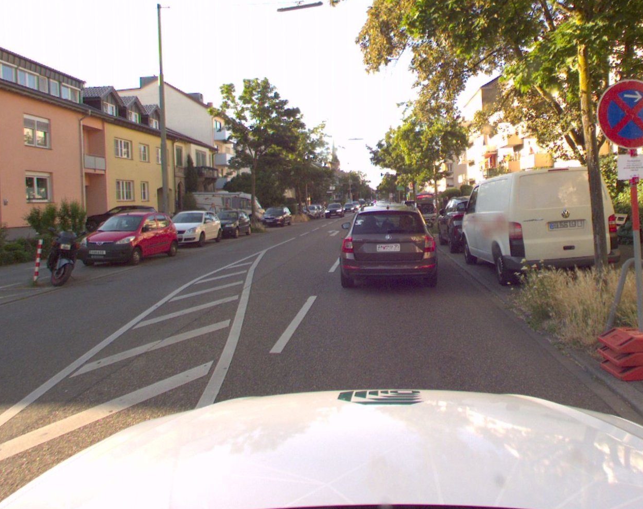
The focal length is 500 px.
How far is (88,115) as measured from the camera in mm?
32135

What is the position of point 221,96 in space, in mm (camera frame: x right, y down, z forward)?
(-5649, -9114, 29177)

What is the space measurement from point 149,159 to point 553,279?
1570 inches

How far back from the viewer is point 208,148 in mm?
54128

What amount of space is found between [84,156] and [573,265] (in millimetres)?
33161

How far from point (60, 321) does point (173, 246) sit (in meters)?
10.1

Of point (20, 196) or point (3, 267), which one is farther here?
point (20, 196)

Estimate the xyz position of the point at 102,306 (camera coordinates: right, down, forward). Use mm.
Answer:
(-3601, 807, 9016)

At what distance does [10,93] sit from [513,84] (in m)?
27.3

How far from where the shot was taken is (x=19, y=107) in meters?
27.3

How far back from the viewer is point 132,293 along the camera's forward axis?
997 centimetres

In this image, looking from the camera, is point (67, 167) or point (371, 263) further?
point (67, 167)

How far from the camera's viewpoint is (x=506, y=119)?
17.7 meters

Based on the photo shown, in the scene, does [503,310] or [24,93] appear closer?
[503,310]

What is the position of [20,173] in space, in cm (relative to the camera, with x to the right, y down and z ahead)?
(-1536, -427, 2746)

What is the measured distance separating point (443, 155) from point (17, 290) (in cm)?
1816

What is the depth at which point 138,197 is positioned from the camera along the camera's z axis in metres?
39.9

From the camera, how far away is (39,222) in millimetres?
23702

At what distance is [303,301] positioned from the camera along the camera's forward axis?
7948 mm

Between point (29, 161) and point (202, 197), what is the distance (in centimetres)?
2044

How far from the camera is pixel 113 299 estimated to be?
937cm

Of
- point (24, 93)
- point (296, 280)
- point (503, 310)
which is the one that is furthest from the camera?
point (24, 93)

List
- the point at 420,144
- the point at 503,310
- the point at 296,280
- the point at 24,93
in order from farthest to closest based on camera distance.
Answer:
the point at 24,93 > the point at 420,144 > the point at 296,280 > the point at 503,310
